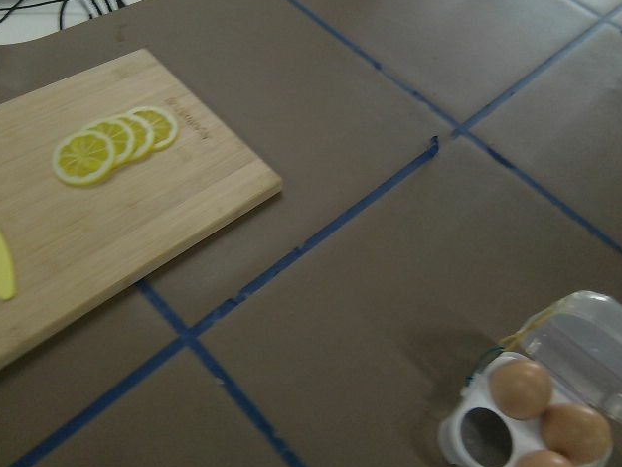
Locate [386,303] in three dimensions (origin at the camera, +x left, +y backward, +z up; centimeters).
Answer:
(-7.1, -43.9, -6.7)

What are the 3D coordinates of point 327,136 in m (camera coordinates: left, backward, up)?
(-0.018, -0.509, 0.107)

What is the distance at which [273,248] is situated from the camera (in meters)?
0.442

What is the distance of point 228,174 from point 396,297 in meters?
0.206

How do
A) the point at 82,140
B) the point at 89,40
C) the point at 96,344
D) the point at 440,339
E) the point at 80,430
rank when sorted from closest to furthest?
the point at 80,430
the point at 96,344
the point at 440,339
the point at 82,140
the point at 89,40

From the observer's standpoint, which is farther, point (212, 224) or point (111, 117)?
point (111, 117)

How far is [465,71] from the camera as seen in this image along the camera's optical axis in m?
0.579

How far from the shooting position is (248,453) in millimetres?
373

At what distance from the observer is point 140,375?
391 millimetres

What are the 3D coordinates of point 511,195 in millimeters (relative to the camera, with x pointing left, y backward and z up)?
(-219, -505, 42)

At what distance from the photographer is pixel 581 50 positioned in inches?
24.28

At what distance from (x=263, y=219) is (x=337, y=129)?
0.140 meters

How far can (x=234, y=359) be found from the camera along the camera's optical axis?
15.77 inches

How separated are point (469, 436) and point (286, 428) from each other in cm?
14.5

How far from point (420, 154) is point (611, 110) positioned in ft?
0.880

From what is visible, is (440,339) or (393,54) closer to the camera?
(440,339)

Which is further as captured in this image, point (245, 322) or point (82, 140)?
point (82, 140)

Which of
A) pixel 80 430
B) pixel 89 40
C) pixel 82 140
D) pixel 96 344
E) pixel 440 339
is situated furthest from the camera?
pixel 89 40

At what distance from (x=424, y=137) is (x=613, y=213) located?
0.731ft

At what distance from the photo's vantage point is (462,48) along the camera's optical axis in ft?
1.958

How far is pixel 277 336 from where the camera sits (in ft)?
1.352

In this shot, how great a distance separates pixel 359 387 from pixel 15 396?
0.936ft

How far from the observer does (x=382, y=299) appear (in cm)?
44.0
